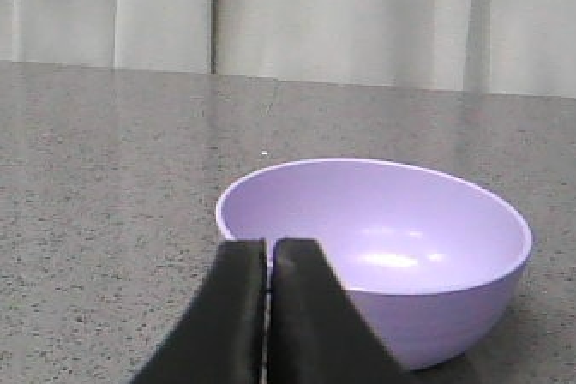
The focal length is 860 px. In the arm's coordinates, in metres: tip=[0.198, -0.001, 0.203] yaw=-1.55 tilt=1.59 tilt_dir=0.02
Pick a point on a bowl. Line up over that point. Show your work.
Bowl: at (393, 251)
Going straight down, the gripper lands: below the picture
Gap right in the picture ≈ 0.064 m
Gap up in the picture ≈ 0.259 m
Picture right, in the arm's axes = (cos(yaw), sin(yaw)) = (cos(-1.55), sin(-1.55)) = (0.021, -1.000)
Picture up, in the arm's axes = (-sin(yaw), cos(yaw)) = (1.000, 0.021)
Move = gap right × picture right + gap up × picture up = 0.064 × (0.021, -1.000) + 0.259 × (1.000, 0.021) = (0.260, -0.059) m
New position = tip + move = (0.198, -0.001) + (0.260, -0.059) = (0.458, -0.060) m
Length of the move = √(0.260² + (-0.059)²) = 0.267 m
Already lined up (within 0.02 m)? 0.267 ≥ 0.02, so no
